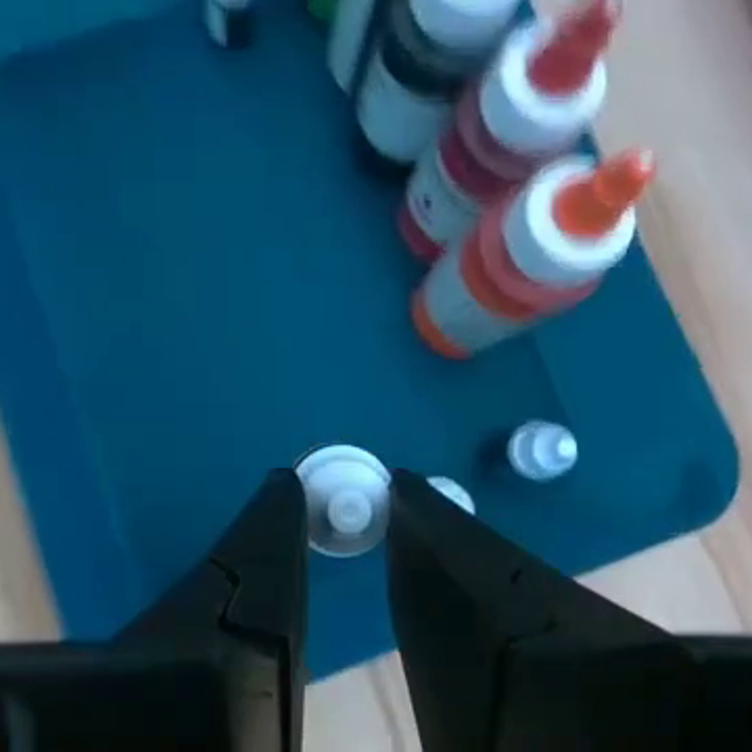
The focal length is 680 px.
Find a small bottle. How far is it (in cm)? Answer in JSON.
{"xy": [552, 237], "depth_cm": 15.9}
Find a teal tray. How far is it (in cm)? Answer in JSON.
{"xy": [189, 272], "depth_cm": 25.7}
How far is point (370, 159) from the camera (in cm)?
25.9
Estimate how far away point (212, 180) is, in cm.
26.3
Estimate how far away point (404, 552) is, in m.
0.087
